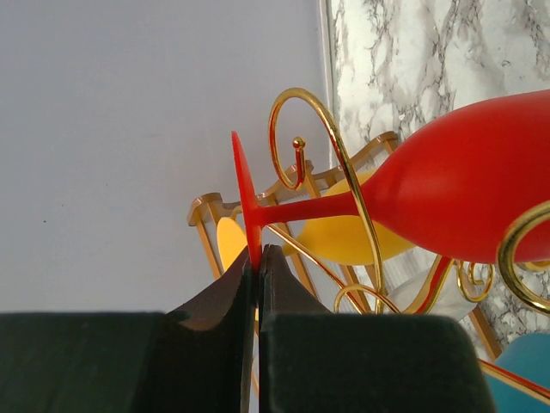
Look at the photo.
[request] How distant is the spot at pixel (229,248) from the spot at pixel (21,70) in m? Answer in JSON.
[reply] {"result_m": 0.391}
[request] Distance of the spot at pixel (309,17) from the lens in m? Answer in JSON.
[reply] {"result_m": 0.596}
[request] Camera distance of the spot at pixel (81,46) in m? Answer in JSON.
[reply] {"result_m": 0.442}
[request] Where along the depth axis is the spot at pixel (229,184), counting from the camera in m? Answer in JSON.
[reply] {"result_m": 0.589}
